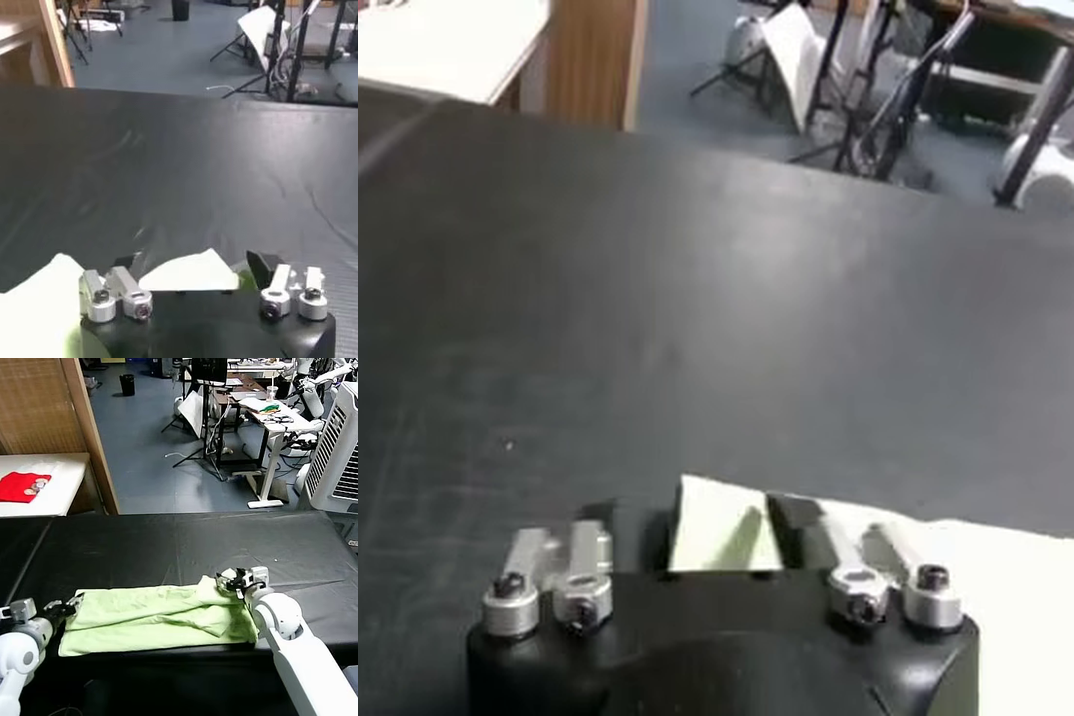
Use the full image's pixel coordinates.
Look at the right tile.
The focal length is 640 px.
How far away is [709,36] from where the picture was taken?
4221 mm

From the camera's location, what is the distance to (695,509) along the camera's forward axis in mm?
225

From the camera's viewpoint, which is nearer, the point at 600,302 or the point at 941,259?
the point at 600,302

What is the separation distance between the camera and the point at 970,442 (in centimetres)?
32.5

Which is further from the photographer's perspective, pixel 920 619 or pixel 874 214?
pixel 874 214

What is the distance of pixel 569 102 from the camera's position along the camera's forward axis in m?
1.04

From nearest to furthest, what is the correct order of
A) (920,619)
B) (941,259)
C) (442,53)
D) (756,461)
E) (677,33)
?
(920,619) < (756,461) < (941,259) < (442,53) < (677,33)

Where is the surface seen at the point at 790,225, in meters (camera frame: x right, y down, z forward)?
(0.053, -0.096, 0.465)

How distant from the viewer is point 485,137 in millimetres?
472

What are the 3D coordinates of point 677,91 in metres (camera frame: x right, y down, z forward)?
(-0.195, -1.334, 3.210)

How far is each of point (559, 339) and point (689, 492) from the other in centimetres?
12.3

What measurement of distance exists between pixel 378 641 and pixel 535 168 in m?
0.35

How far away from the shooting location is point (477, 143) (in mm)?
461

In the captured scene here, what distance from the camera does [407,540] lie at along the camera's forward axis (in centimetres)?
21.4

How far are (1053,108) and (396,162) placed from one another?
7.688 feet

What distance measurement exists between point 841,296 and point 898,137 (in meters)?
2.01

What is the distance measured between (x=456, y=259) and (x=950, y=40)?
199.0 centimetres

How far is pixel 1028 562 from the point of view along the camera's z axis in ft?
0.83

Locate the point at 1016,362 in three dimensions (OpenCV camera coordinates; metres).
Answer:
(0.178, 0.003, 0.389)

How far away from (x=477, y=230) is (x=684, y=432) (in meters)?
0.19

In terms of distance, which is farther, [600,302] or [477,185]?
[477,185]

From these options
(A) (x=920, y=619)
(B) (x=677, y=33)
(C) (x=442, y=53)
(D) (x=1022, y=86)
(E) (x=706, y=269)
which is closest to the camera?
(A) (x=920, y=619)

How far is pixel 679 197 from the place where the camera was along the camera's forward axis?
1.515ft
